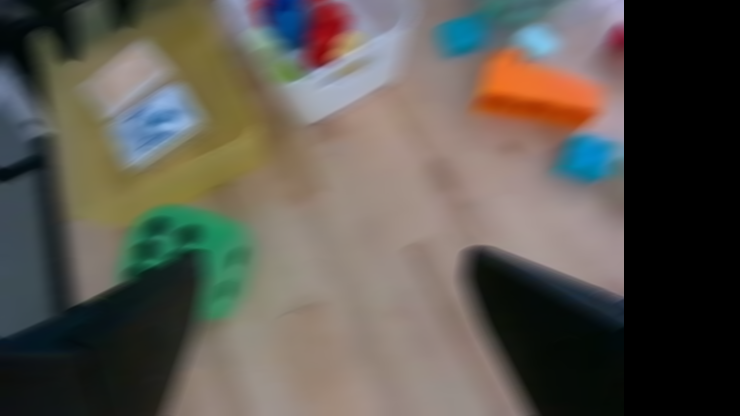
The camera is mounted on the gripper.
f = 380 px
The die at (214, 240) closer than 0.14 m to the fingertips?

no

